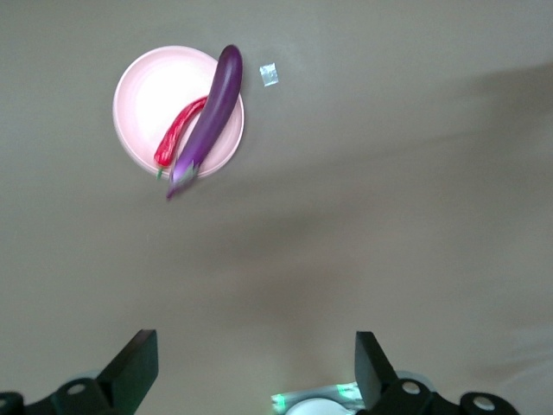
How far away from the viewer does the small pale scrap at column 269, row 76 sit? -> 538 mm
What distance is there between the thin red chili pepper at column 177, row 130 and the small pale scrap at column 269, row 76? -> 170 mm
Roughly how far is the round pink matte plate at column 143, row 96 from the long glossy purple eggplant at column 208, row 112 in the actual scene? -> 121 mm
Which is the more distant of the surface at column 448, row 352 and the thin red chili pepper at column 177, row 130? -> the surface at column 448, row 352
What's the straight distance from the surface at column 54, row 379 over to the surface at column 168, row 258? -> 355 mm
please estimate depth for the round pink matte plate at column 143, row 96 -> 525 mm
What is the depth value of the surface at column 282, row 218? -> 605 mm
